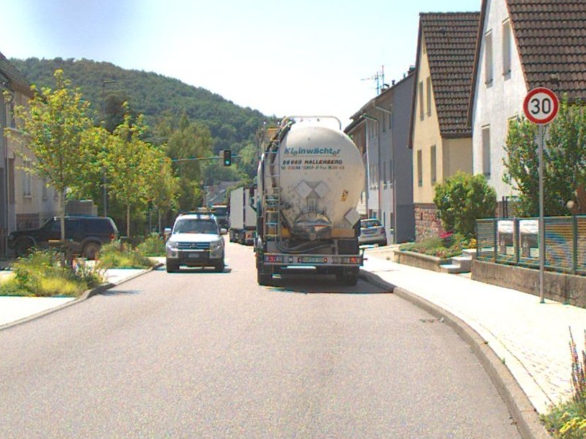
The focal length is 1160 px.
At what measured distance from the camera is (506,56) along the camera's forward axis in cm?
3429

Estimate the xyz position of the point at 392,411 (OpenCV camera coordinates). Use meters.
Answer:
(0.83, 1.53, 9.66)

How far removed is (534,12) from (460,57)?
47.4ft

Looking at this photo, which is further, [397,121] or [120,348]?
[397,121]

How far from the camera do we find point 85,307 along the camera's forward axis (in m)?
20.9

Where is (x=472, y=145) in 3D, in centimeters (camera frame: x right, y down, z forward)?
(700, -275, 4511)

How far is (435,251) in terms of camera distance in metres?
34.6

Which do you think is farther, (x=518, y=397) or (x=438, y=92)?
(x=438, y=92)

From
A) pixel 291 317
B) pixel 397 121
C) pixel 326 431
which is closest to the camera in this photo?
pixel 326 431

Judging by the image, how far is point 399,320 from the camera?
18.0 meters

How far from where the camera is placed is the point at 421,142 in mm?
50364

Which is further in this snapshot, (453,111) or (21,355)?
(453,111)

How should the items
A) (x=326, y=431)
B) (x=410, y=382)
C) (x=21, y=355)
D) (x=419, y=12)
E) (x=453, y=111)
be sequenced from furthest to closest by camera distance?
(x=419, y=12)
(x=453, y=111)
(x=21, y=355)
(x=410, y=382)
(x=326, y=431)

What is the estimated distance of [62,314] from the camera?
1930 centimetres

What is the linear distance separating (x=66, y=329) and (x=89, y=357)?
3617mm

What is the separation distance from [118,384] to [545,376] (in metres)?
3.98

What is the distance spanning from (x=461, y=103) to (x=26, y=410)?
124 ft

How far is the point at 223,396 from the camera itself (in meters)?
10.2

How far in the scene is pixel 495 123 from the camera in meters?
35.5

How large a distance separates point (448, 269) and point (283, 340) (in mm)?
15670

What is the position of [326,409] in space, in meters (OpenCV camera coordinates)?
(0.28, 1.50, 9.56)

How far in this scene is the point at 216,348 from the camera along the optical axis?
14.1 meters

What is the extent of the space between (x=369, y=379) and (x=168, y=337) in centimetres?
472
